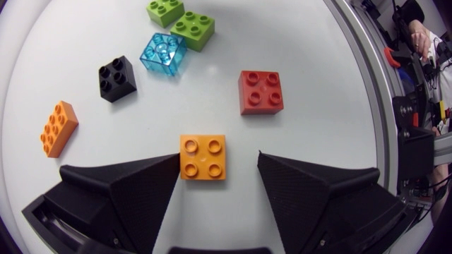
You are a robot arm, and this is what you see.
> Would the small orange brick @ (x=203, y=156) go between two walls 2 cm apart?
no
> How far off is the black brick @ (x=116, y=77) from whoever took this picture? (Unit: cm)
approx. 11.5 cm
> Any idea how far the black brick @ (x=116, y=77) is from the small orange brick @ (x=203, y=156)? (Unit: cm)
approx. 9.9 cm
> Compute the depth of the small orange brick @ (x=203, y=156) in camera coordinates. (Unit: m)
approx. 0.105 m
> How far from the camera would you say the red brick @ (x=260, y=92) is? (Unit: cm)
approx. 11.8 cm
